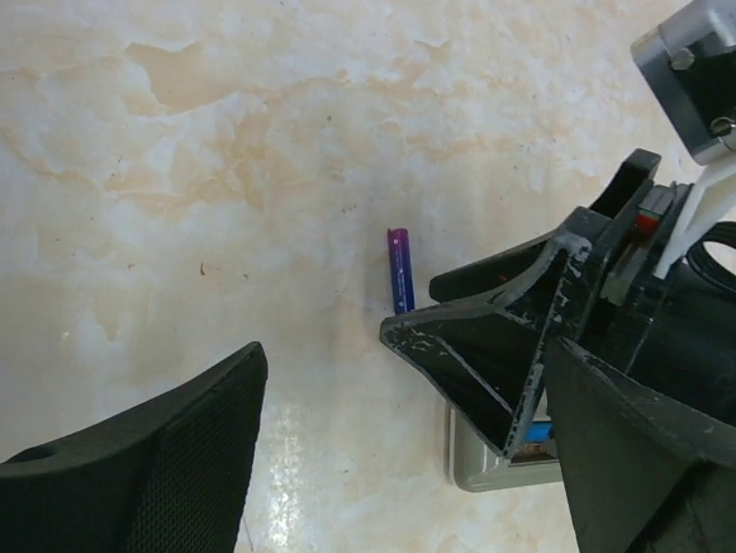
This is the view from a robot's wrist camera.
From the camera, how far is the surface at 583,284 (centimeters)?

15.6 cm.

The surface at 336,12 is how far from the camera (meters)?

0.277 m.

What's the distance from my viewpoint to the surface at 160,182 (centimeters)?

22.4 cm.

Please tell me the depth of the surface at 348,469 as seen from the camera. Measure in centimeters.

25.1 cm.

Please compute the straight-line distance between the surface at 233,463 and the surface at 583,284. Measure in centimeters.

10.6 cm.

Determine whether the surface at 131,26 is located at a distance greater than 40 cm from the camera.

No.

